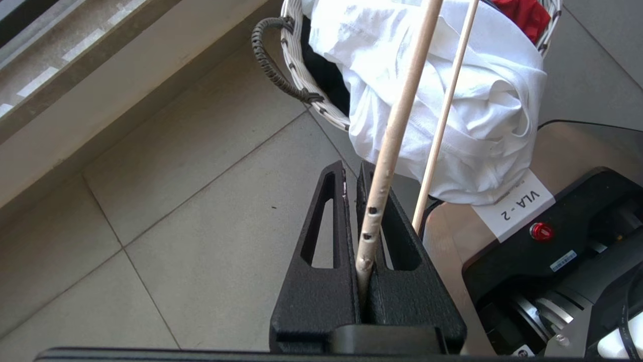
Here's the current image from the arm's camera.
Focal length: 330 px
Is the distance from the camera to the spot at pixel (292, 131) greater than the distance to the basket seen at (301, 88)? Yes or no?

Yes

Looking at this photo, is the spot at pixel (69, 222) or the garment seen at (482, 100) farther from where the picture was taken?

The spot at pixel (69, 222)

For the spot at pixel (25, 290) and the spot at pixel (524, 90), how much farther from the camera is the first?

20.0 in

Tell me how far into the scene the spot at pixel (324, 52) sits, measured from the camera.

17.5 in

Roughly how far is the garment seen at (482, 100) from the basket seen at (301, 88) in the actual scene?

9.6 in

